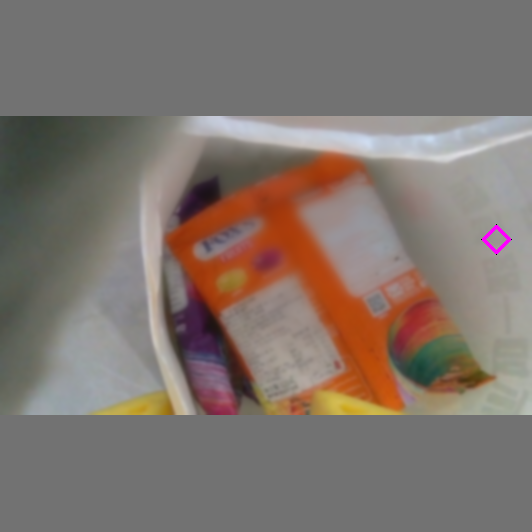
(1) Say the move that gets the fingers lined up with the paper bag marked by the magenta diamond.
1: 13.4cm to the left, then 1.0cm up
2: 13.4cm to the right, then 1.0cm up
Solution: 2
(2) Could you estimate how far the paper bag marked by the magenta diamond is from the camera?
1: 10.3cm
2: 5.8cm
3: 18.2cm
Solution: 3
